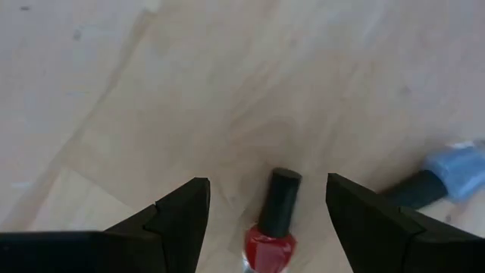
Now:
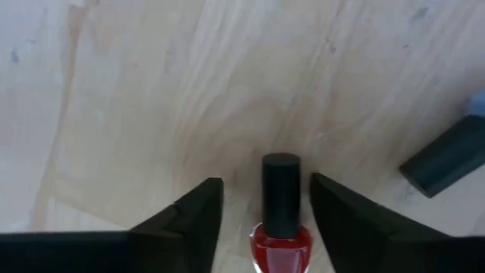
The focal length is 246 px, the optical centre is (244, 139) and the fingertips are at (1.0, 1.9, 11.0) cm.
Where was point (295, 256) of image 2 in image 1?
[280, 253]
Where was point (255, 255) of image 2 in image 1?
[245, 247]
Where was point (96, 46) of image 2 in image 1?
[154, 47]
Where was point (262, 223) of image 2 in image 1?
[257, 223]
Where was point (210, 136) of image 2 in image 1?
[230, 144]
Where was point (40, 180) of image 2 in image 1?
[62, 149]
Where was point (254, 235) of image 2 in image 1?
[249, 230]
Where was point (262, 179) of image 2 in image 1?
[267, 187]
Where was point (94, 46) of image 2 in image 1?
[152, 47]
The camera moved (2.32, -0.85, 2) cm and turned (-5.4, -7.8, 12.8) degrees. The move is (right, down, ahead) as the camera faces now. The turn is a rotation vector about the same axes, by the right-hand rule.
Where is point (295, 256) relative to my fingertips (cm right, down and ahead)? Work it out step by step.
Same point in image 1: (280, 253)
Lens distortion: small
Without the rotation = (280, 253) rotated by (5.4, 7.8, -12.8) degrees = (335, 215)
Shift in y = 215 - 256 = -41 px
Pixels from centre = 215 - 139 = 76 px
Depth = (focal length · move down - pixels from centre · move ahead) / shift = (246 · (-0.85) - 76 · 2) / (-41) = (-209.1 - 152) / (-41) = -361.1 / (-41) = 8.8 cm
Right of the camera = (x - centre x) · depth / focal length = (295 - 244) · 8.8 / 246 = 1.8 cm
Down from the camera = (y - centre y) · depth / focal length = (256 - 139) · 8.8 / 246 = 4.2 cm
From the fingertips = (right, down, depth) - fingertips = (1.8, 4.2, 8.8) - (1.0, 1.9, 11.0) = (0.8, 2.3, -2.2) cm
Between the fingers? maybe
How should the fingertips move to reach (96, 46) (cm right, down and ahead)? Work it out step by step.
Same point in image 1: (154, 47)
Lens distortion: small
Without the rotation = (154, 47) rotated by (5.4, 7.8, -12.8) degrees = (167, 43)
Shift in x = 167 - 96 = 71 px
Pixels from centre = 167 - 244 = -77 px
Depth = (focal length · move right - pixels from centre · move ahead) / shift = (246 · 2.32 - (-77) · 2) / 71 = (570.72 - (-154)) / 71 = 724.72 / 71 = 10.2 cm
Right of the camera = (x - centre x) · depth / focal length = (96 - 244) · 10.2 / 246 = -6.1 cm
Down from the camera = (y - centre y) · depth / focal length = (46 - 139) · 10.2 / 246 = -3.9 cm
From the fingertips = (right, down, depth) - fingertips = (-6.1, -3.9, 10.2) - (1.0, 1.9, 11.0) = (-7.1, -5.8, -0.8) cm
Between the fingers? no
